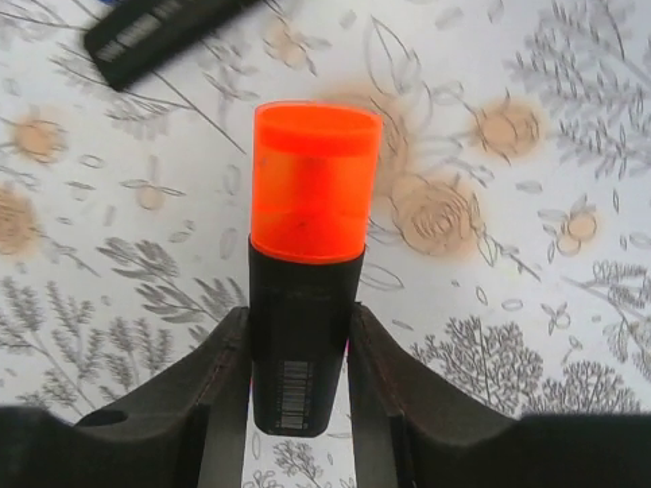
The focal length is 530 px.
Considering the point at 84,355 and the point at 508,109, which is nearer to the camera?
the point at 508,109

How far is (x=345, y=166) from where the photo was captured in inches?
4.28

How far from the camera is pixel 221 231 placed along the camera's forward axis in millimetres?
203

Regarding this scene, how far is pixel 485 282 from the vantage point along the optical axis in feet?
0.660

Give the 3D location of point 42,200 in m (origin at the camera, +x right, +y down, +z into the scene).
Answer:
(-0.112, -0.017, 0.204)

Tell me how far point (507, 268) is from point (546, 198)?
0.095ft

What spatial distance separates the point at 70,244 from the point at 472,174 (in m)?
0.158

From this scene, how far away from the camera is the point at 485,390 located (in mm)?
213

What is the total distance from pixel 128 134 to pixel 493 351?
16.3cm

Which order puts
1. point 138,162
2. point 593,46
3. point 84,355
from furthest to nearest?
point 84,355, point 138,162, point 593,46

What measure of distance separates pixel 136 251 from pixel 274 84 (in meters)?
0.085

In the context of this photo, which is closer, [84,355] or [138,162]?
[138,162]

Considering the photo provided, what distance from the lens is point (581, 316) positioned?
0.202 meters

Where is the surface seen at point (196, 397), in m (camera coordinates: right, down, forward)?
(-0.020, 0.024, 0.082)

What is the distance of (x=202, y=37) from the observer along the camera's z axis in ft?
0.576

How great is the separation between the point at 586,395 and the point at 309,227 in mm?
156

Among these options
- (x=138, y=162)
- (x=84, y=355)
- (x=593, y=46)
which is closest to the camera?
(x=593, y=46)

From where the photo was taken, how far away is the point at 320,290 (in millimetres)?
126

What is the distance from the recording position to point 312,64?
184mm

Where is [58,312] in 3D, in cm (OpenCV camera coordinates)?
(-11.2, 2.9, 21.7)

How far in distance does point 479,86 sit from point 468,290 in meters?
0.074

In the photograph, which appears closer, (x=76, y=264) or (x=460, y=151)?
(x=460, y=151)

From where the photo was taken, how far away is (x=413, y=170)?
0.192 m
